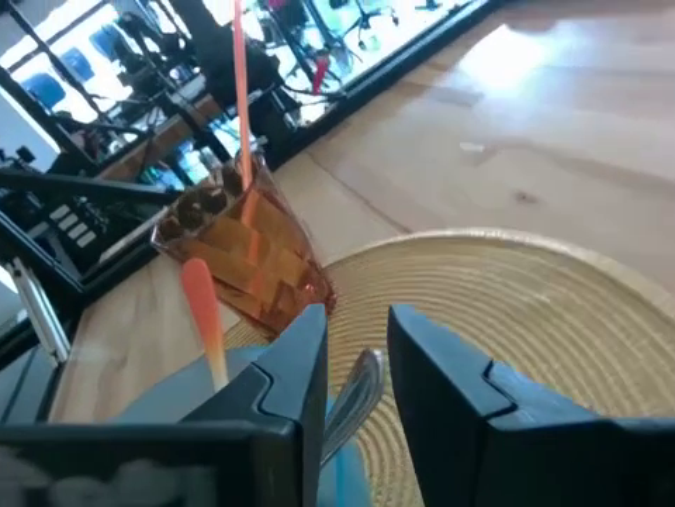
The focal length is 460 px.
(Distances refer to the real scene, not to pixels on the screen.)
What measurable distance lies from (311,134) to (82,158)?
131.7 centimetres

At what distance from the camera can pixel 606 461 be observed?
41 mm

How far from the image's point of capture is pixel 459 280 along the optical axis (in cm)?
28.5

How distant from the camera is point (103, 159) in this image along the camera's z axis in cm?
161.0

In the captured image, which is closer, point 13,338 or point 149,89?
point 13,338

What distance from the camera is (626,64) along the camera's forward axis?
0.369 meters

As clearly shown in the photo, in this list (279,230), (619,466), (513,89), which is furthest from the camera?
(513,89)

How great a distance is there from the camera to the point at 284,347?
0.082 m

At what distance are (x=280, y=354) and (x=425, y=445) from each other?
0.104 ft

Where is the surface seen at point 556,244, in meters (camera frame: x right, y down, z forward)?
(0.125, -0.005, 0.267)

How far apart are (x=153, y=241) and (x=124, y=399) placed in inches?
7.34

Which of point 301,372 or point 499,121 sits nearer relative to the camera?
point 301,372

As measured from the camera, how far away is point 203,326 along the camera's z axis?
0.225 meters

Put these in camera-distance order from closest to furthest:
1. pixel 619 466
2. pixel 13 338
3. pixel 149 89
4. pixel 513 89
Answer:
pixel 619 466, pixel 513 89, pixel 13 338, pixel 149 89

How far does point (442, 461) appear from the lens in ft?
0.253

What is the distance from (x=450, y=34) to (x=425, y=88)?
13.6cm

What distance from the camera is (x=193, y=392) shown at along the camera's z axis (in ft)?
0.762

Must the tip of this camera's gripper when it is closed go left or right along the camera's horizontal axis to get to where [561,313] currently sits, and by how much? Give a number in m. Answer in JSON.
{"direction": "right", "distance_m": 0.104}

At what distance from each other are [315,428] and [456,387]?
26 mm

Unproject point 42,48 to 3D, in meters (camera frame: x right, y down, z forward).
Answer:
(-2.167, -1.505, 3.266)

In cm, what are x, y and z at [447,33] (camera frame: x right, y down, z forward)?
(15.0, -30.1, 63.1)

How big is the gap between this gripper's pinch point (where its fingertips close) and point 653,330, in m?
0.158

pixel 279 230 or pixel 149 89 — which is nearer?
pixel 279 230

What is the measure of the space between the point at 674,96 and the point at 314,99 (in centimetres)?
44.7

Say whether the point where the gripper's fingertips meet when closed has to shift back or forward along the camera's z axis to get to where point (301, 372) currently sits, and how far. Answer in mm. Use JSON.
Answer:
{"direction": "back", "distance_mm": 37}

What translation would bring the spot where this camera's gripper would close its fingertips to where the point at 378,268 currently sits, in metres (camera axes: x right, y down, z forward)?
(0.023, -0.007, 0.227)

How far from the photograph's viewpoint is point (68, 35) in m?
3.365
